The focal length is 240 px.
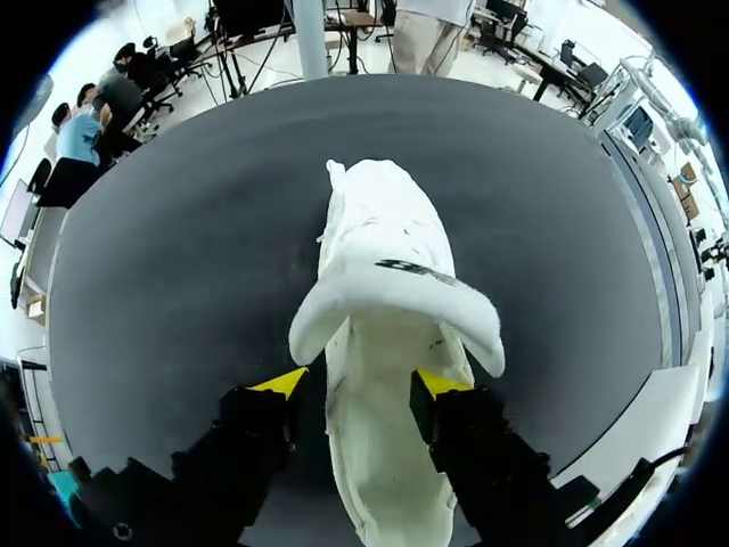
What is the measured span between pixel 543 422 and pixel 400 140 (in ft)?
1.214

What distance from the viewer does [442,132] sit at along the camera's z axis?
271mm

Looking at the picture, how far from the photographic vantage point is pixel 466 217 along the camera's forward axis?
0.232 meters

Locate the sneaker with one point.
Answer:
(387,228)

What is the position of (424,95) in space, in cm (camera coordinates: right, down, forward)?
(10.2, -30.4, 30.2)

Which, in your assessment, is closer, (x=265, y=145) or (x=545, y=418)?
(x=545, y=418)

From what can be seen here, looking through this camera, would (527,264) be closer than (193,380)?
No

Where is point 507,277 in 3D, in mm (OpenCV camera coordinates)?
(147, -2, 214)

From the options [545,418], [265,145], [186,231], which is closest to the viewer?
[545,418]

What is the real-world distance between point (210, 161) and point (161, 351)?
252 millimetres

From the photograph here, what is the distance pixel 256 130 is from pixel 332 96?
5.04 inches

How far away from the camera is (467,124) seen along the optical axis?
0.282 meters

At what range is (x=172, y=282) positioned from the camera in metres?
0.207

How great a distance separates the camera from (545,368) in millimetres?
186

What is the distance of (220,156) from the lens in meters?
0.256

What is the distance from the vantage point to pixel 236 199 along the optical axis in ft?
0.769

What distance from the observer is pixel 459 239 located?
0.735ft

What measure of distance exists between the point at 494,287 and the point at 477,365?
0.078m
